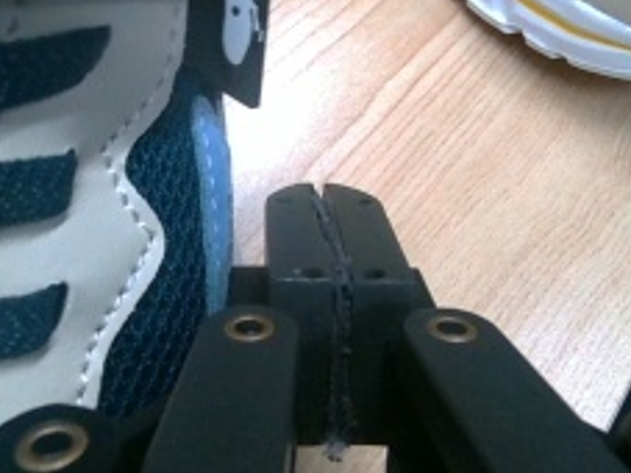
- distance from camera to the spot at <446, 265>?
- Approx. 0.144 m.
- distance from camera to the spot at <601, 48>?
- Approx. 0.155 m.
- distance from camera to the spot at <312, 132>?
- Approx. 0.148 m.
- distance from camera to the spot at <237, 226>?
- Approx. 0.133 m.
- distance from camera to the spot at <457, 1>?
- Approx. 0.178 m.
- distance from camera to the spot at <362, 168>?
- Approx. 0.148 m.
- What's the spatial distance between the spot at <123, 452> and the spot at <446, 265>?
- Approx. 0.099 m.
